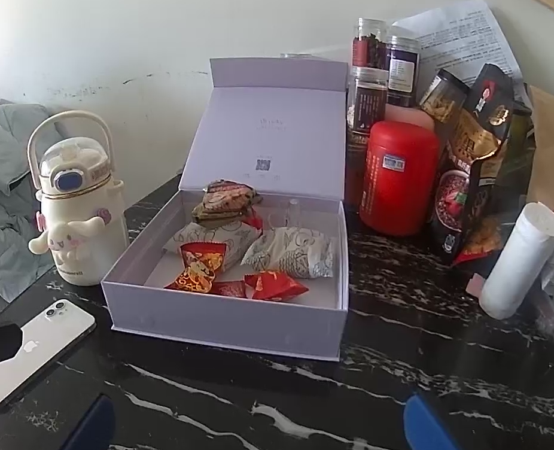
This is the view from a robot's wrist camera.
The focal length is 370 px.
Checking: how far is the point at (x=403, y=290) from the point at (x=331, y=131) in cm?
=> 26.1
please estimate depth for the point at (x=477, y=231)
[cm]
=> 46.3
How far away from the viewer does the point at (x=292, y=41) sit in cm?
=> 66.6
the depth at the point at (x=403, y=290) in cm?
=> 41.4
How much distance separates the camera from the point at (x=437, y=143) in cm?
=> 47.2
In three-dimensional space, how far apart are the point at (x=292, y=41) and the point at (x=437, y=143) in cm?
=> 36.5
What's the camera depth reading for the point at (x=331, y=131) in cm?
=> 54.2
